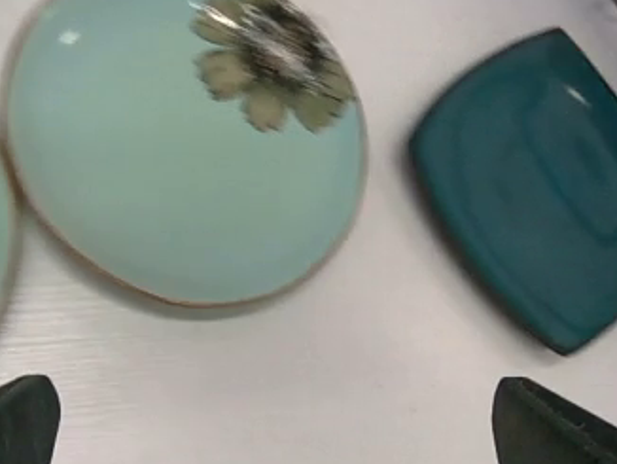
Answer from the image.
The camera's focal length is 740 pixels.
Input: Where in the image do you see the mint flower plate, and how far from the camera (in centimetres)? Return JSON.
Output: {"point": [188, 133], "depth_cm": 41.6}
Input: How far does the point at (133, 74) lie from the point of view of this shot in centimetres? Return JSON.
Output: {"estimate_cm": 41.4}
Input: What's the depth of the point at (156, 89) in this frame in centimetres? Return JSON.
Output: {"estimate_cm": 41.7}
